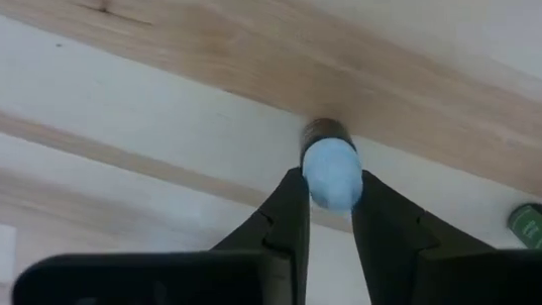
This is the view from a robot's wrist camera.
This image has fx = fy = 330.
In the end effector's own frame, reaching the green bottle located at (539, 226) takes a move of 0.086m right, 0.028m down and 0.012m forward.
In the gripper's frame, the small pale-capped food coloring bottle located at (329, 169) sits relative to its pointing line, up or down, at 0.012m up.
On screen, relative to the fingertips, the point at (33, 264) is lower.
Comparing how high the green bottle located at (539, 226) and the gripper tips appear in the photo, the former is lower.
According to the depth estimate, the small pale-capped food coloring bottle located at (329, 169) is 0.091m from the camera.
